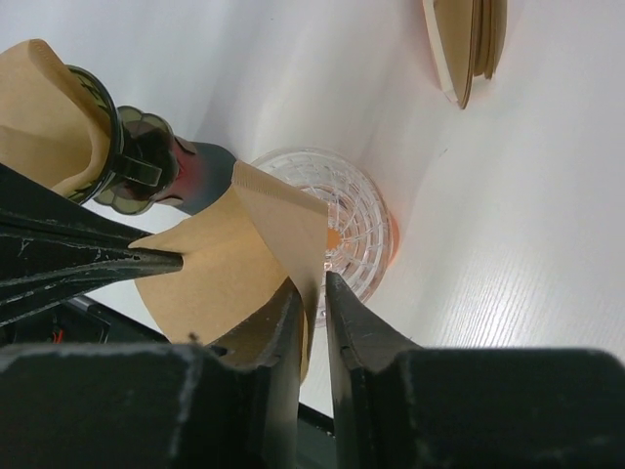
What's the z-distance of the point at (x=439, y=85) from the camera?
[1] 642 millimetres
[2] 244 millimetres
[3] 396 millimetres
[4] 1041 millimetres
3
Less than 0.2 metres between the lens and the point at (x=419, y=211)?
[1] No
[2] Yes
1
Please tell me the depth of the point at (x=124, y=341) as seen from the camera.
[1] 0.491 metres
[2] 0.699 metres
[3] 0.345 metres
1
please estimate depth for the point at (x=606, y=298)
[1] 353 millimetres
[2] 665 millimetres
1
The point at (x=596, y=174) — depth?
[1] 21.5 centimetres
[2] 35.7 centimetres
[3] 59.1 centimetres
2
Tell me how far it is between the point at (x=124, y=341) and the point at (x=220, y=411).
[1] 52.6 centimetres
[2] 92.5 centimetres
1
